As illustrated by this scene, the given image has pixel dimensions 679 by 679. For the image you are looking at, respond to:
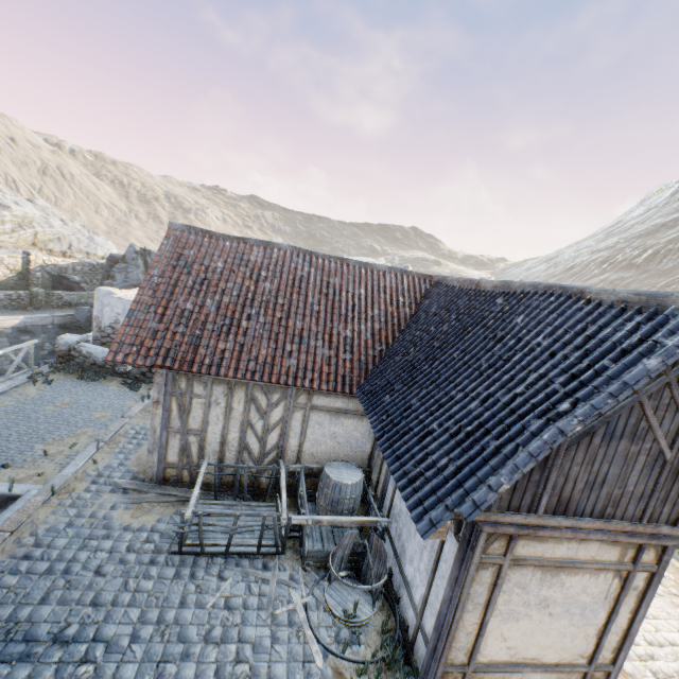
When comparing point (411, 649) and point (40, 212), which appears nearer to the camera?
point (411, 649)

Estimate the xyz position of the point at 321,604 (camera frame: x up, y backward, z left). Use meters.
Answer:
(-4.59, -5.89, 0.30)

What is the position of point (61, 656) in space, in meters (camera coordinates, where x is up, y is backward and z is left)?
(-4.22, -4.53, 3.71)

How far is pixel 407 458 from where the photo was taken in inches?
192

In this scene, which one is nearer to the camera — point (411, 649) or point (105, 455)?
point (411, 649)

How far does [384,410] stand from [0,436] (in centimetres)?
973

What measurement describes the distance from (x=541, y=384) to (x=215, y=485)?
22.3 ft

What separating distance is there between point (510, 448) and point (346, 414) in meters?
4.69

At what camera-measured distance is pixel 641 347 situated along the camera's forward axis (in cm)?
374

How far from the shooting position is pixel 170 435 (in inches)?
303

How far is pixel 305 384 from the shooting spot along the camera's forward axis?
768cm

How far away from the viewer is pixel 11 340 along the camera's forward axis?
17656 millimetres

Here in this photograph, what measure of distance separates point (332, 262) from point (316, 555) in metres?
7.28

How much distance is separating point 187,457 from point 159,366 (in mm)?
2280

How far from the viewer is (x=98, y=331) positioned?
530 inches

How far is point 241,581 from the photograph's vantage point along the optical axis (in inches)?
237

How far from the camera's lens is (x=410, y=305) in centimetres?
980

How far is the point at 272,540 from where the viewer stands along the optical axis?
689 cm

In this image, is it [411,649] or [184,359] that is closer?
[411,649]

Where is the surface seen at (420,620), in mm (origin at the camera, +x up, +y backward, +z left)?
(-4317, -5223, -1249)

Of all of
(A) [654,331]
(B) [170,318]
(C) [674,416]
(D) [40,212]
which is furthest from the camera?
(D) [40,212]

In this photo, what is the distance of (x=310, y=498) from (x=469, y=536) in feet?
15.5

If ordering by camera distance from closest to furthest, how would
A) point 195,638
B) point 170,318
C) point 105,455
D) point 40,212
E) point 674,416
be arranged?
point 674,416 < point 195,638 < point 170,318 < point 105,455 < point 40,212
